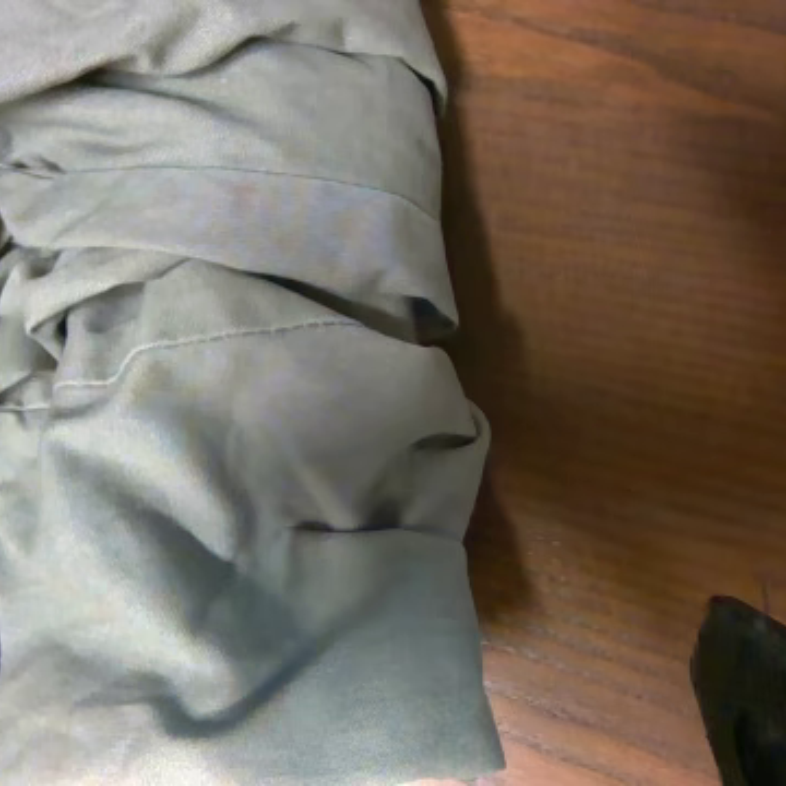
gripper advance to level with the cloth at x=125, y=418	7 cm
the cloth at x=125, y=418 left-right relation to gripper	left
